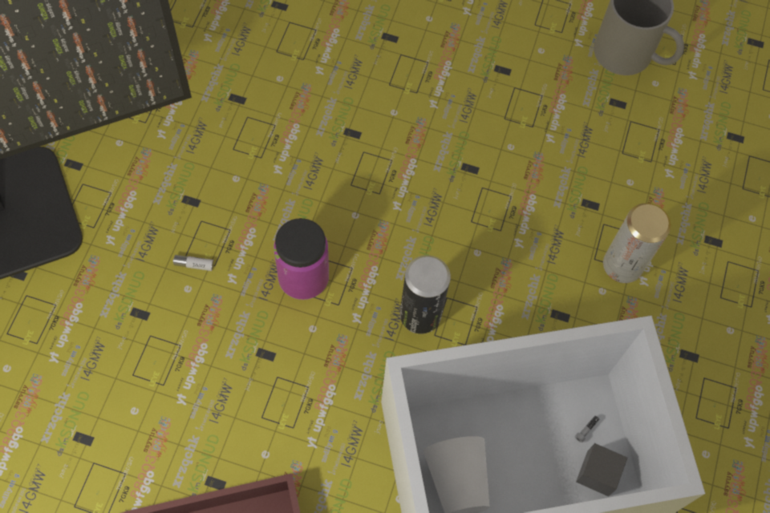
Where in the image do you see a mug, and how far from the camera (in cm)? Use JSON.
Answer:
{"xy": [632, 42], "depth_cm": 142.3}

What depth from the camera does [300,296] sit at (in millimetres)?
1319

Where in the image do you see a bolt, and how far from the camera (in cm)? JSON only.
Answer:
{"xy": [586, 430], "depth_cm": 126.5}

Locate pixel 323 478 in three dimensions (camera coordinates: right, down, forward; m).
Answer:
(-0.073, 0.266, 1.243)

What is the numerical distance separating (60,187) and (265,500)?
49.9cm

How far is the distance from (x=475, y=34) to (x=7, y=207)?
0.693m

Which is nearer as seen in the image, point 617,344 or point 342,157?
point 617,344

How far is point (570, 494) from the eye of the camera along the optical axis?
124.3cm

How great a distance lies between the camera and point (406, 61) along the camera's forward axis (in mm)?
1490

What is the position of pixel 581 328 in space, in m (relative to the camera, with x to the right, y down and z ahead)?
(0.218, 0.079, 1.151)

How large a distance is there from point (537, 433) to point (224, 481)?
1.255 feet

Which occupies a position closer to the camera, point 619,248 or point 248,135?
point 619,248

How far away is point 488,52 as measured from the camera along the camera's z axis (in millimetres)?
1502

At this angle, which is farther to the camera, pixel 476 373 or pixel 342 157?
pixel 342 157

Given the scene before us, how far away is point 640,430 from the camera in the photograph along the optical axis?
1.215 metres

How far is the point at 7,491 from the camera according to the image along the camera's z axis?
4.012ft

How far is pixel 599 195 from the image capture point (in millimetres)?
1413

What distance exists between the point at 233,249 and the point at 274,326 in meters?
0.121

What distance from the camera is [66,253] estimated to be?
134.0cm
